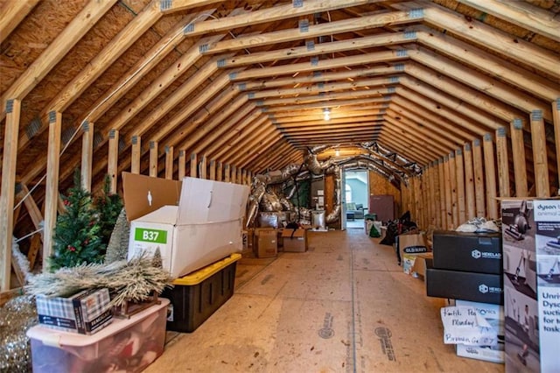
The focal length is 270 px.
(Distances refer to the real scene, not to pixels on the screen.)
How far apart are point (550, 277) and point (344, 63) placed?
8.93 feet

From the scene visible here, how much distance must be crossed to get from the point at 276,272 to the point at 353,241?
338cm

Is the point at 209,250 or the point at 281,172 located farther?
the point at 281,172

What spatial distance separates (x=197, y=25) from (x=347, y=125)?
3.68 metres

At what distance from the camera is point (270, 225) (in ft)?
21.2

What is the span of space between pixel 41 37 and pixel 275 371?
2.99 metres

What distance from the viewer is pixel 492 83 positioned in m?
2.75

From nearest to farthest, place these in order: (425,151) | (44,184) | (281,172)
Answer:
1. (44,184)
2. (425,151)
3. (281,172)

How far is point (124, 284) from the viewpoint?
4.93ft

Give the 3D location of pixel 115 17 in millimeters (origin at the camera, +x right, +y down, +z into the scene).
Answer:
(-1380, -1417, 2303)

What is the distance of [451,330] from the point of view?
5.46ft

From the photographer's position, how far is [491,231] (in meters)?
1.78

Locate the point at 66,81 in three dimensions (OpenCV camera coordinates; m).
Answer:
(-2.03, -0.99, 2.60)

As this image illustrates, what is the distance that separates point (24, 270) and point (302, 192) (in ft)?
25.0

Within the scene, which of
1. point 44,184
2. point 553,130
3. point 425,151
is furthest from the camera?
point 425,151

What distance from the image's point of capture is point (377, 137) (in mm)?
6445

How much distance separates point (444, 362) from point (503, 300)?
493 millimetres

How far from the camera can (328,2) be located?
2.25 m

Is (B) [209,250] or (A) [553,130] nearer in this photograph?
(B) [209,250]

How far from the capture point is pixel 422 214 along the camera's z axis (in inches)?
252

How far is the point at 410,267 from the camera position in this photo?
3.41m

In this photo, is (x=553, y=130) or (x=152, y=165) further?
(x=152, y=165)

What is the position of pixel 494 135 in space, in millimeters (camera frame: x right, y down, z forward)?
(2701, -644, 3441)
